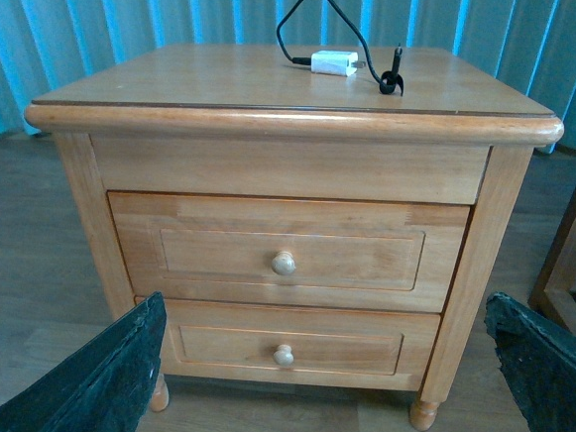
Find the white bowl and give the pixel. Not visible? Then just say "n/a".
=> n/a
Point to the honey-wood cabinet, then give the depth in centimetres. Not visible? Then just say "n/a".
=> (79, 179), 39.8 centimetres
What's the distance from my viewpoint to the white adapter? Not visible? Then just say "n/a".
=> 45.2 centimetres from the camera.
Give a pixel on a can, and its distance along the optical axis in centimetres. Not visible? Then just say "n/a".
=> n/a
